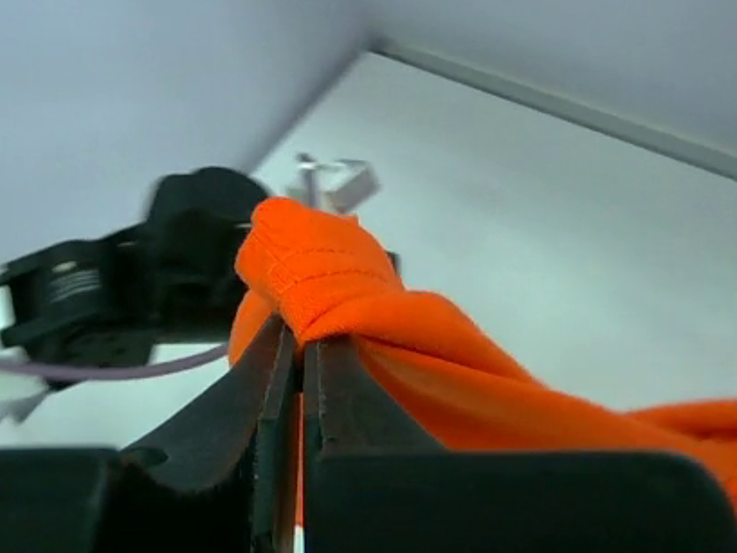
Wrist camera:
Q: Give me the depth of pixel (132, 404). I need it in cm.
A: 82.8cm
Q: What's the z-distance of pixel (418, 145) from the camera? I need it in cm.
A: 90.1cm
Q: How far away from the viewer does the orange t-shirt at (327, 269) sit? I need it in cm.
A: 13.7cm
Q: From where this photo was taken, how far away is pixel (188, 101)? I need it in cm.
A: 84.7cm
Q: What's the range from the camera to pixel (206, 426)? I need it in cm.
A: 8.5cm
Q: please estimate depth for pixel (723, 163)
I need it in cm.
A: 76.2cm
Q: Please tell me the depth of pixel (518, 267) as seen from the camera. I need it in cm.
A: 77.1cm
Q: Say the depth of pixel (38, 58). I need it in cm.
A: 69.3cm
